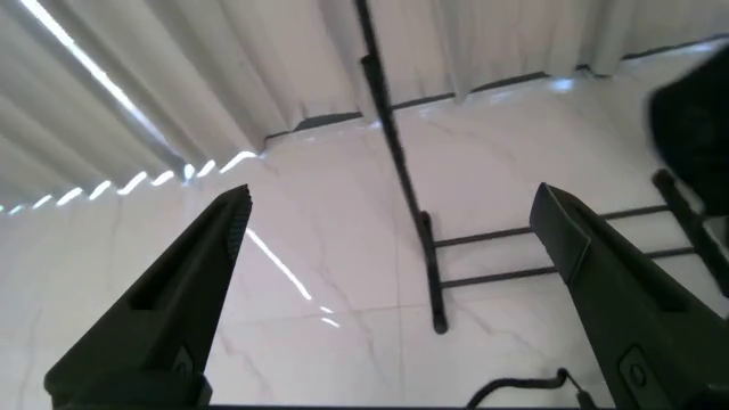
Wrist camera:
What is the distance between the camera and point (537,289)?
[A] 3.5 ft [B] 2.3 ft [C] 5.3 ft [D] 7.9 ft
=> A
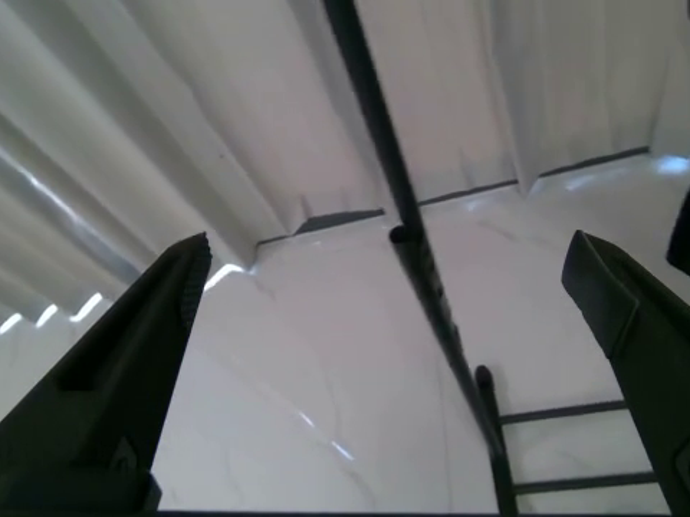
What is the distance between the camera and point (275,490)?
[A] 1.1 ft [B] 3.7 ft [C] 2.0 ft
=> B
